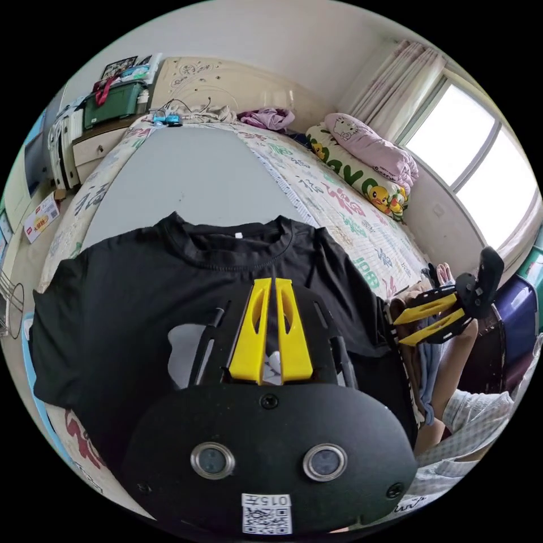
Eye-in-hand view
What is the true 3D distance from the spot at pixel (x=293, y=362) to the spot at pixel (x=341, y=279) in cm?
Looks like 23 cm.
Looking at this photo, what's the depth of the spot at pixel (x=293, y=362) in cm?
6 cm, roughly.
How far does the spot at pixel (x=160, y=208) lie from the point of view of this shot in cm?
20 cm or so.
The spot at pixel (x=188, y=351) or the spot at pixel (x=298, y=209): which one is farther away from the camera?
It's the spot at pixel (x=298, y=209).
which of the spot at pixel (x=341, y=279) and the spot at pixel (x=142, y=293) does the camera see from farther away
The spot at pixel (x=341, y=279), by depth.
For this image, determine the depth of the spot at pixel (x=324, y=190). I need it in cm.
Close to 53 cm.
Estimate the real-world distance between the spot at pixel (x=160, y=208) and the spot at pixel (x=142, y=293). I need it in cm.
15 cm or so.
